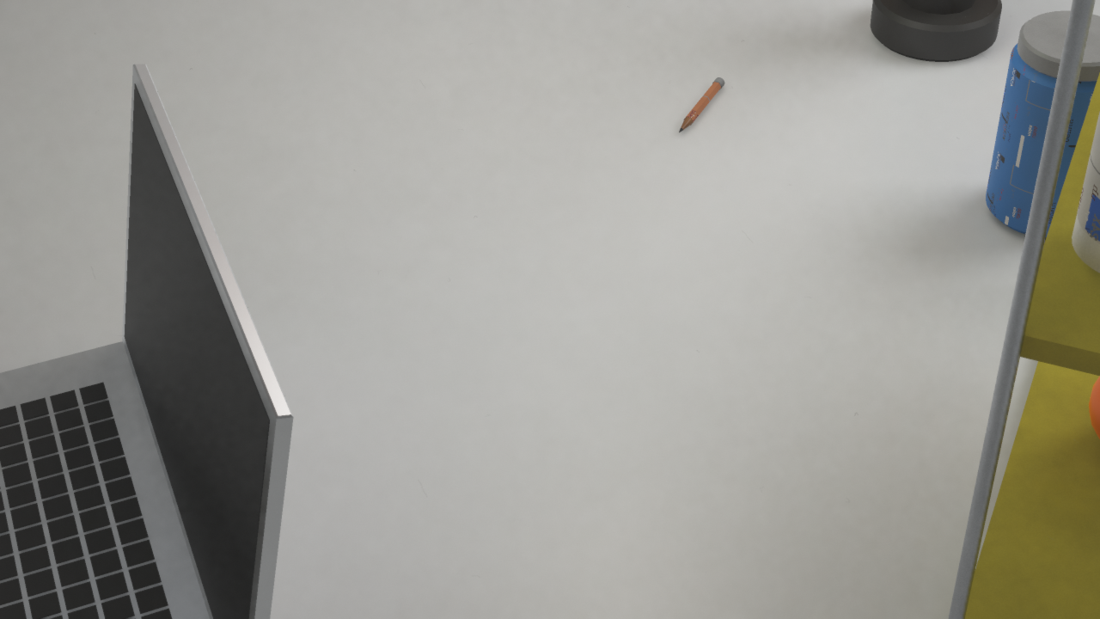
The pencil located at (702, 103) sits 4.4 ft from the camera.
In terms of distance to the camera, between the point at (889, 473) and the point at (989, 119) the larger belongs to the point at (989, 119).
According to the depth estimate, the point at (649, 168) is 4.2 ft from the camera.
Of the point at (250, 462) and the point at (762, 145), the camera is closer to the point at (250, 462).
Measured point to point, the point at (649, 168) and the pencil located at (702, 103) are 0.3 ft apart.
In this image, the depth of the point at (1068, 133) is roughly 3.7 ft.
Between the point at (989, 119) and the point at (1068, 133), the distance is 0.6 ft.
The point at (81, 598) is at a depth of 3.0 ft.
